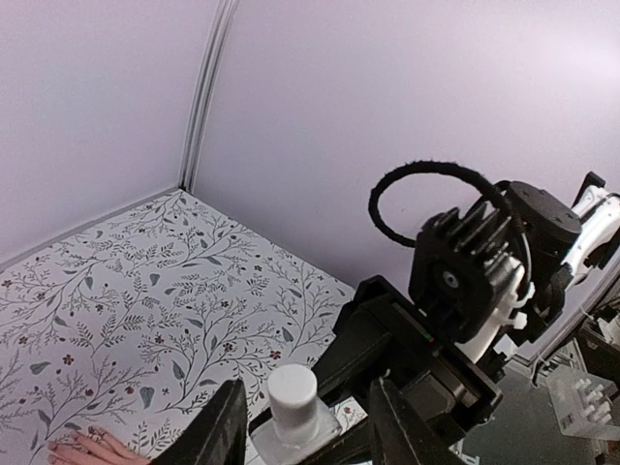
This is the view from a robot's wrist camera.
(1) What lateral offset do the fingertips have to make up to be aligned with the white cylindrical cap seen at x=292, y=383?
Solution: 0.5 centimetres left.
